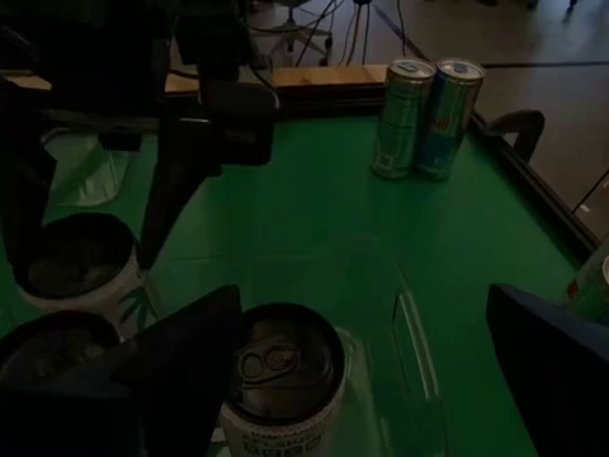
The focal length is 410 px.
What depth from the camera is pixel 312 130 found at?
604mm

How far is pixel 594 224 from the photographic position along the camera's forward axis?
1.771 meters

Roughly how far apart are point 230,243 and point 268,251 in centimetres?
4.2

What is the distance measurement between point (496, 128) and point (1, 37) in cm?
64.1

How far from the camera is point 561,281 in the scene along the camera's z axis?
0.410 metres

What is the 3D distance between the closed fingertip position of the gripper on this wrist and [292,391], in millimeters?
70

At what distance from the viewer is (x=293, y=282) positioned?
0.397 metres

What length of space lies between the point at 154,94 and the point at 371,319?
25.4 cm

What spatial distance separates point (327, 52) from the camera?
9.261ft

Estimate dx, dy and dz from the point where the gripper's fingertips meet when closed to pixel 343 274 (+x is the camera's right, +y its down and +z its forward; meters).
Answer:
(0.025, 0.027, 0.297)

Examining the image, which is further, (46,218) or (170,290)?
(46,218)

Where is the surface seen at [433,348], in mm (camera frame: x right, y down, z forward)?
(111, 103, 351)

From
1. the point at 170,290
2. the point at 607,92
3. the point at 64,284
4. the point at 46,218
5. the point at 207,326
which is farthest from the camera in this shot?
the point at 607,92

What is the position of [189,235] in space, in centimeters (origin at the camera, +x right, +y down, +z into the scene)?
(-12.2, 0.7, 43.9)

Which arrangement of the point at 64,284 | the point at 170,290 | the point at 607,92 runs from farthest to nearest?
the point at 607,92 > the point at 170,290 > the point at 64,284

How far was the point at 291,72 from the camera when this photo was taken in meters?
0.725

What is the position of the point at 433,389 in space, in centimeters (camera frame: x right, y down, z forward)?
(10.3, 12.8, 32.4)

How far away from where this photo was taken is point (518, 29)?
3.648 meters

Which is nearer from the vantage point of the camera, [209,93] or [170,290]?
[209,93]

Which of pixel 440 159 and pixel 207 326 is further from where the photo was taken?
pixel 440 159

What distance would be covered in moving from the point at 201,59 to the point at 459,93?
1.106 ft

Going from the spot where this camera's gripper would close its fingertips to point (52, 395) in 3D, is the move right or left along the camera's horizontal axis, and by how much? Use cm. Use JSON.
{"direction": "left", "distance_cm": 4.0}

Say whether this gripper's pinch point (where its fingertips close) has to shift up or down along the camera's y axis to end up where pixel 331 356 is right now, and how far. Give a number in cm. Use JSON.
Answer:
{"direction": "down", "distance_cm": 3.4}

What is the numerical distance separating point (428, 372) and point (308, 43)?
2.823 m

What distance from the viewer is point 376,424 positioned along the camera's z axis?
30.2 centimetres

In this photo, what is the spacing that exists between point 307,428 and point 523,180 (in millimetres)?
475

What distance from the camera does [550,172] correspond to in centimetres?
205.8
